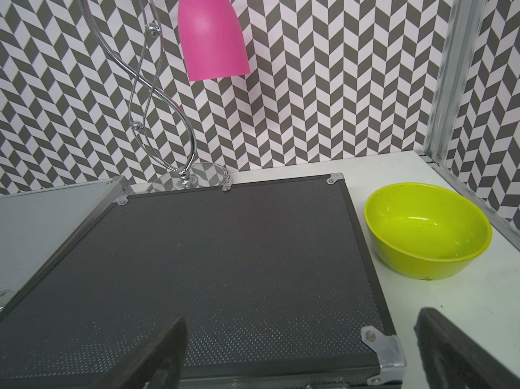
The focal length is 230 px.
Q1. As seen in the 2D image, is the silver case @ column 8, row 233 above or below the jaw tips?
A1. above

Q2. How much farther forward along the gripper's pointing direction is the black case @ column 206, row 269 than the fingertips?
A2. 9.1 centimetres

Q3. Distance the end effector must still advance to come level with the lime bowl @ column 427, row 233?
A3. 18.7 centimetres

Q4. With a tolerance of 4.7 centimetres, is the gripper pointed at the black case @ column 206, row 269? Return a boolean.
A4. false

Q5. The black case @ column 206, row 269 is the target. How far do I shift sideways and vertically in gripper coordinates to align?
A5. left: 6.7 centimetres, then down: 6.6 centimetres

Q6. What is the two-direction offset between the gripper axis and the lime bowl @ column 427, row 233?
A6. right: 19.0 centimetres, then down: 10.0 centimetres

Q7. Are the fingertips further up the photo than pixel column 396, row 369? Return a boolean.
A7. true

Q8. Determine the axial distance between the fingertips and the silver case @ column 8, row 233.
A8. 16.4 centimetres

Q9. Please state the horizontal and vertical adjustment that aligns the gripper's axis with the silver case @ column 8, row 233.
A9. left: 33.1 centimetres, then down: 8.6 centimetres

